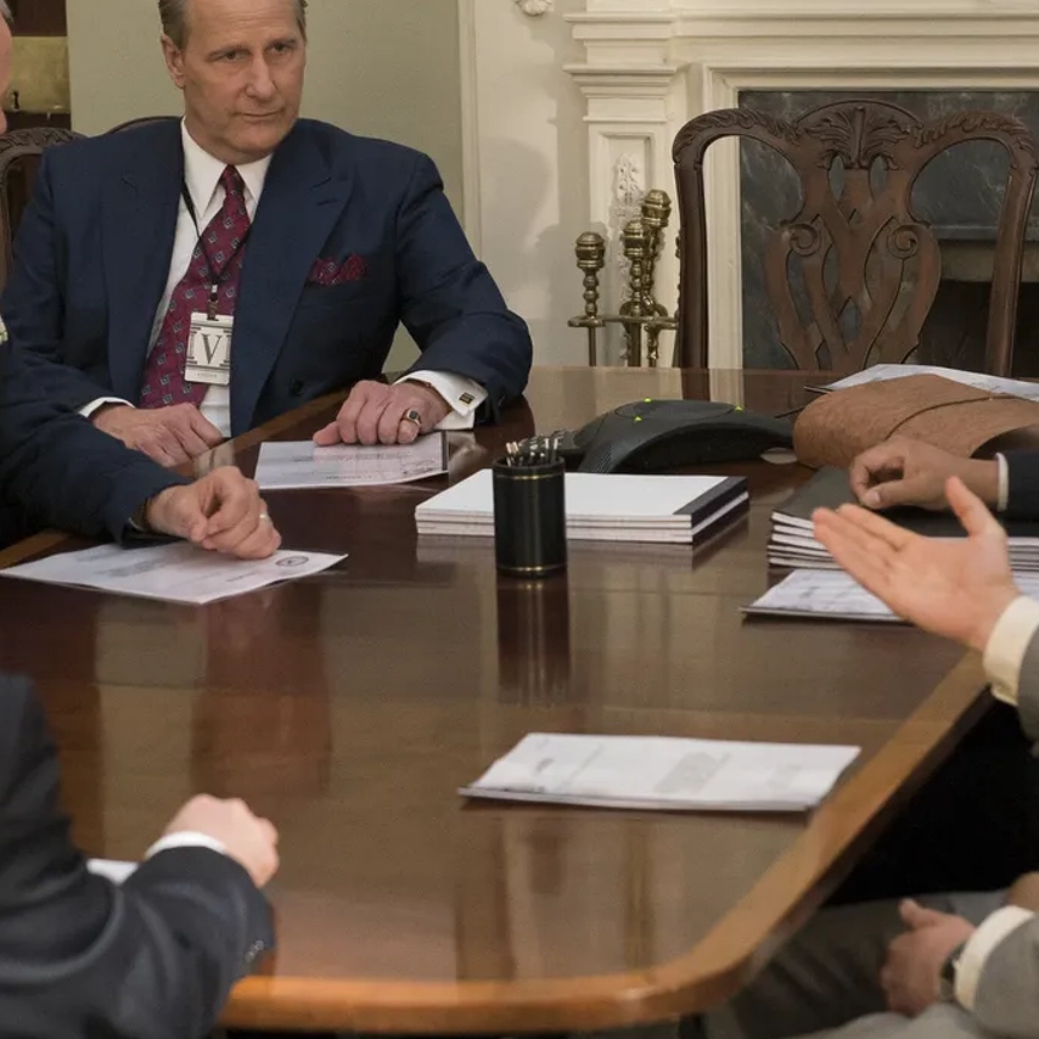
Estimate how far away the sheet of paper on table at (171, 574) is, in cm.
266.0
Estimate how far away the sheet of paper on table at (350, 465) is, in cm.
313.7
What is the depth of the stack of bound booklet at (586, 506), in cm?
280.1
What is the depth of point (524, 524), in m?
2.588
